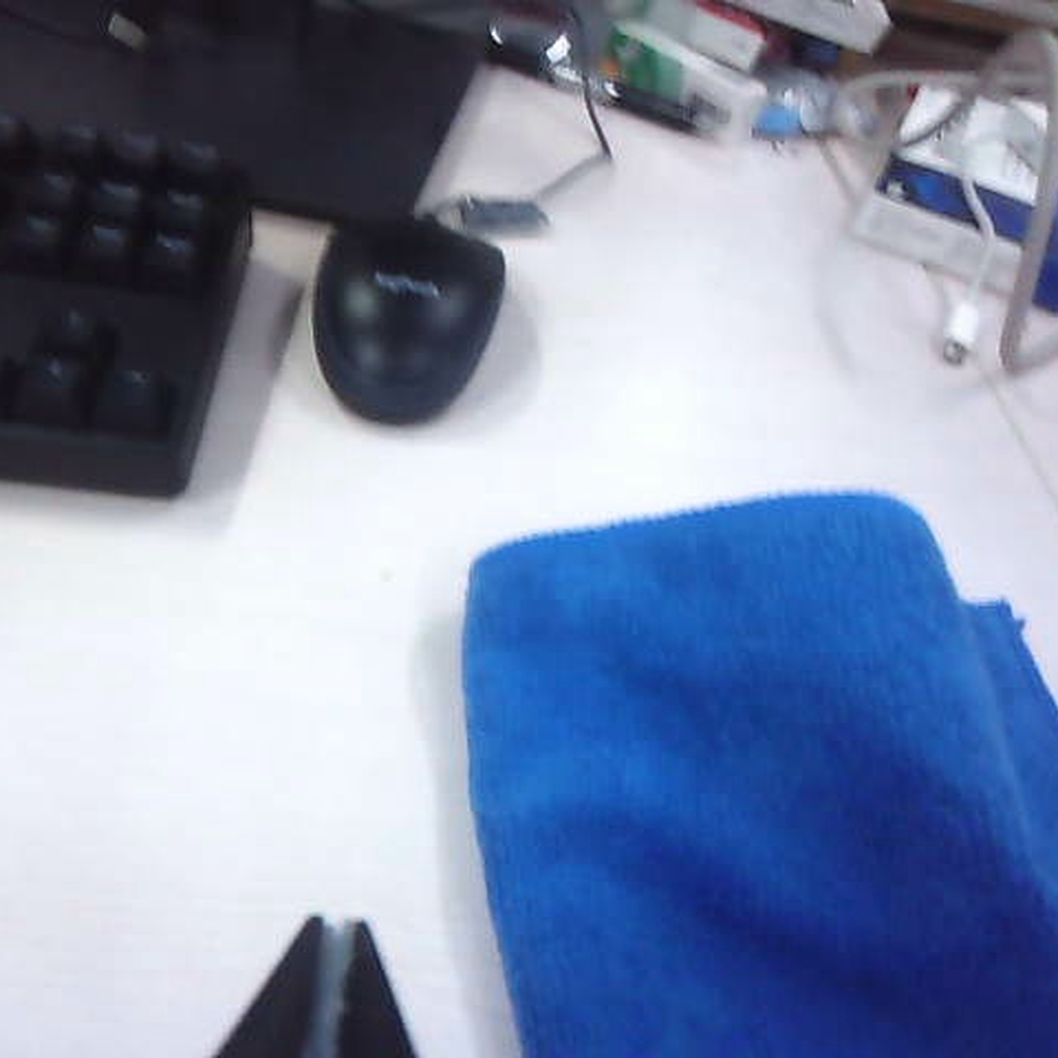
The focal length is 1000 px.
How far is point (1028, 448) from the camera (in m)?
0.363
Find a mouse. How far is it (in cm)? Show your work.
Location: (406, 298)
Opposite edges: (316, 290), (483, 346)
Span in pixels = √((483 - 316)² + (346 - 290)²) = 176 px
Actual span ≈ 5.6 cm
Depth = focal length · actual span / span in pixels = 1000 · 5.6 / 176 = 31.8 cm
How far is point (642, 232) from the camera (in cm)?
43.7
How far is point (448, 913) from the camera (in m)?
0.207
